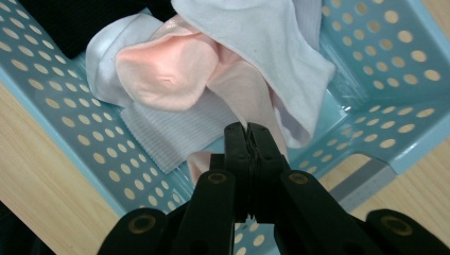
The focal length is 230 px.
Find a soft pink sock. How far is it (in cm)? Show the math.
Position in the image: (165, 66)
Endpoints: (139, 102), (191, 27)
Size in pixels = √((191 − 139)² + (102 − 27)²) = 91 px
True size ≈ 6.6 cm
Depth = focal length × true size / size in pixels = 230 × 6.6 / 91 = 16.7 cm
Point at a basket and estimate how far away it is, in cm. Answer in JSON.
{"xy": [384, 119], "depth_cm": 17.0}
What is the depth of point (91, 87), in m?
0.194
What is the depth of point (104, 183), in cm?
13.8
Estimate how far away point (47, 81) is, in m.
0.155
